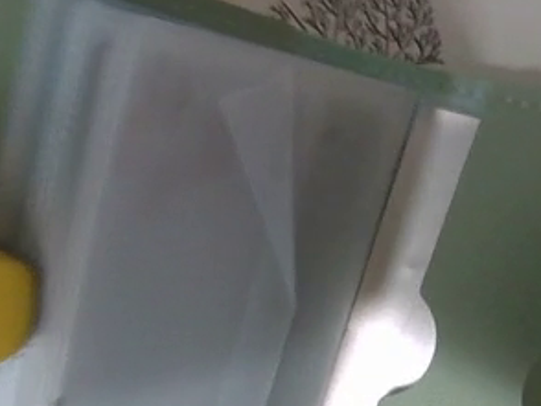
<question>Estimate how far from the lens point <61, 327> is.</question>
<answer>12 centimetres.</answer>
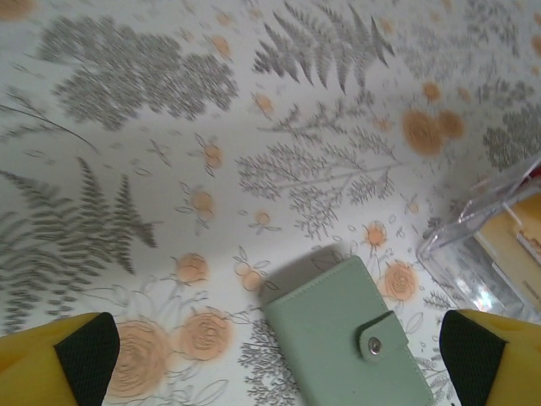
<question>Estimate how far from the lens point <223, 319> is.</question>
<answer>20 centimetres.</answer>
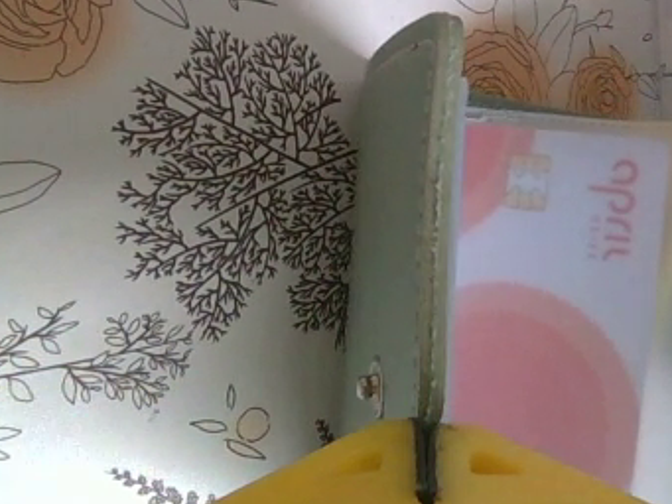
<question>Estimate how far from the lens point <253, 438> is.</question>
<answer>16 centimetres.</answer>
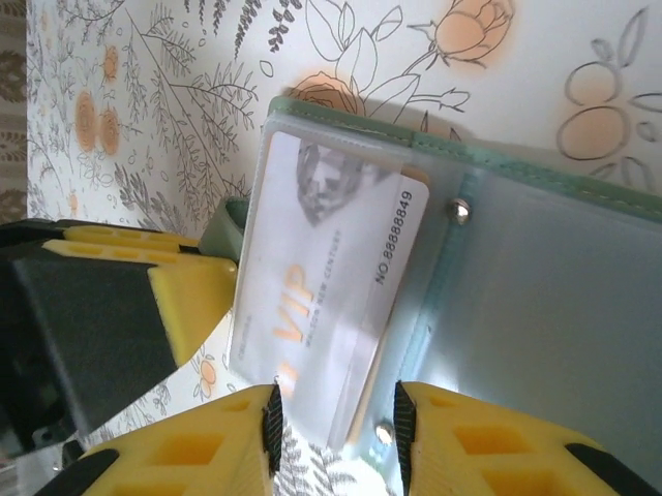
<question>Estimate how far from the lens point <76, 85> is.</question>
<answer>27 centimetres.</answer>
